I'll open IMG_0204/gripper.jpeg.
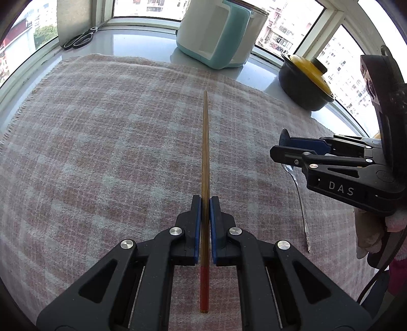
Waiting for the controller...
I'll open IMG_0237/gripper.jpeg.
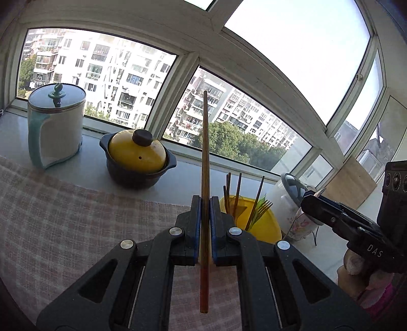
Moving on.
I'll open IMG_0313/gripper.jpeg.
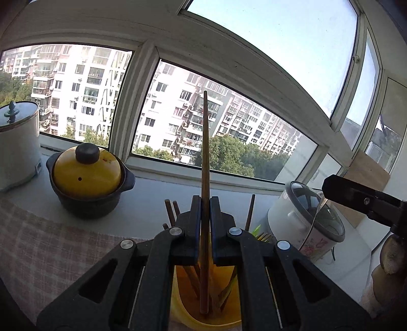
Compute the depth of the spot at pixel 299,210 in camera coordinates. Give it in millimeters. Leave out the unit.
317

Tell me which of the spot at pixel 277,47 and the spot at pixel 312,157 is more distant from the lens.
spot at pixel 312,157

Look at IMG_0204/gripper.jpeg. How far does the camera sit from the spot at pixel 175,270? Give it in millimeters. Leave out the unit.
107

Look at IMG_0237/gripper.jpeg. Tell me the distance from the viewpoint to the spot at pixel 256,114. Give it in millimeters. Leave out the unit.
586

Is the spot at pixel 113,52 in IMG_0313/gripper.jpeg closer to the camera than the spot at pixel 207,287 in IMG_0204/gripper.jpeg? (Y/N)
N

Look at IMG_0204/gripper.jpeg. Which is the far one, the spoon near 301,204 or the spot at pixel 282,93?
spot at pixel 282,93

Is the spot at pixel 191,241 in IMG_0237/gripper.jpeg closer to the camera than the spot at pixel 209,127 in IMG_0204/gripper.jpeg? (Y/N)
Y

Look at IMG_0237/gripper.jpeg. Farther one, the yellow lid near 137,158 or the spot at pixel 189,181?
spot at pixel 189,181

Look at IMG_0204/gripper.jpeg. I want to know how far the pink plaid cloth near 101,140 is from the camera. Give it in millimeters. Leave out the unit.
139

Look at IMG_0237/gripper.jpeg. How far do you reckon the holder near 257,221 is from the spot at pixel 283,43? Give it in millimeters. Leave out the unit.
605

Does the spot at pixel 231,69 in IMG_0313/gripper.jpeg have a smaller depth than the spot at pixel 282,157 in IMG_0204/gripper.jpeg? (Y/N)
N

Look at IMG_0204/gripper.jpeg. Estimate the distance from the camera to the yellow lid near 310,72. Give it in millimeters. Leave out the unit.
247

